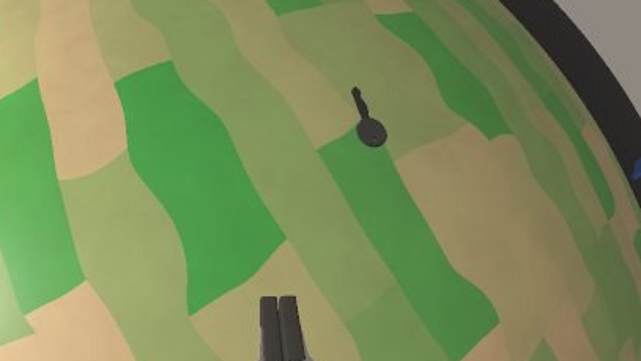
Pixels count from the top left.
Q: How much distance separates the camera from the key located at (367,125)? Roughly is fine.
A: 24 centimeters
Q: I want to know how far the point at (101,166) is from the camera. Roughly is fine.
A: 18 centimeters
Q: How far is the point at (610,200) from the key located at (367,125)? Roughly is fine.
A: 36 centimeters
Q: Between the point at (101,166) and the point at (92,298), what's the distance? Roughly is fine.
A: 8 centimeters
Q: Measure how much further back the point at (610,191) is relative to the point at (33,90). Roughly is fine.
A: 16 centimeters
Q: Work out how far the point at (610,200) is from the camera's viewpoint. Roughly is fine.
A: 33 centimeters
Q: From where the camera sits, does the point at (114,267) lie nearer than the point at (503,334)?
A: yes
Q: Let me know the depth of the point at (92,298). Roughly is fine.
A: 15 centimeters
